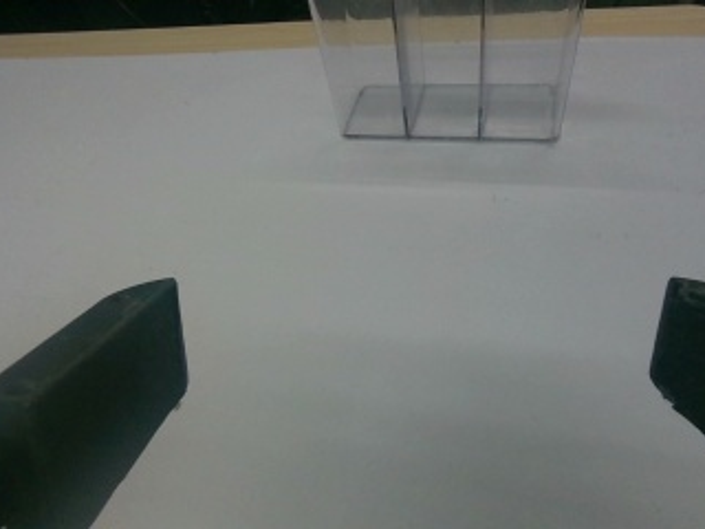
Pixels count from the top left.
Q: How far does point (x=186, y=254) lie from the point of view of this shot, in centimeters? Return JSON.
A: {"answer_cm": 25}
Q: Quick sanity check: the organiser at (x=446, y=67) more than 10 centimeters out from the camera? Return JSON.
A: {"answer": true}
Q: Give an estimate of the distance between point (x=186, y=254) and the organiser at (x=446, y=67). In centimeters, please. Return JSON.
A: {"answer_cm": 16}
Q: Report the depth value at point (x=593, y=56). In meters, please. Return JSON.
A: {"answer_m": 0.30}
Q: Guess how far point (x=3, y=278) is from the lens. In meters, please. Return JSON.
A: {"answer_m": 0.26}
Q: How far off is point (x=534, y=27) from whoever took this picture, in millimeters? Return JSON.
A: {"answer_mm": 211}
